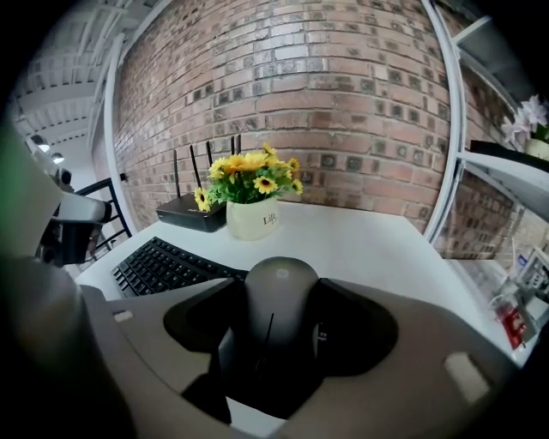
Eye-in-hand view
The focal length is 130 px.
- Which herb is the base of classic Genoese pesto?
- Basil.
- Determine whether the surface at column 305, row 290 is located at a distance greater than 5 cm from the camera. Answer in JSON.
- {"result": true}
- Need depth of the surface at column 168, row 125 from the camera. (in centimeters) Answer in JSON.
- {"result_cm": 47.3}
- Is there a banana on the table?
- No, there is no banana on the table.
- need distance the surface at column 375, row 252 to the mouse located at column 277, row 287
(in centimeters) Answer in JSON.
- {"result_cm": 24.7}
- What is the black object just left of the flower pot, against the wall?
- It is a router with antennas.
- Judging by depth only, is the mouse located at column 277, row 287 nearer to the viewer than the surface at column 298, row 152? Answer in JSON.
- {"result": true}
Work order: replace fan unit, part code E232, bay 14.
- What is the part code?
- The part code is E232.
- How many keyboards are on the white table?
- One keyboard.
